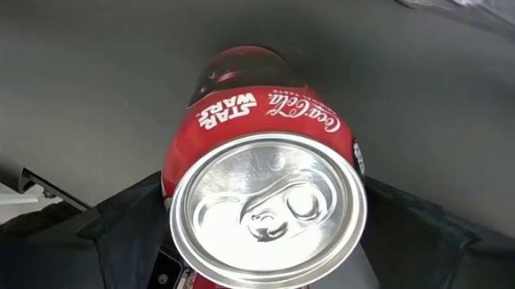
Please say distance from gripper finger tip until the can @ column 263, row 168. Tell me briefly. I estimate 2.6 centimetres.
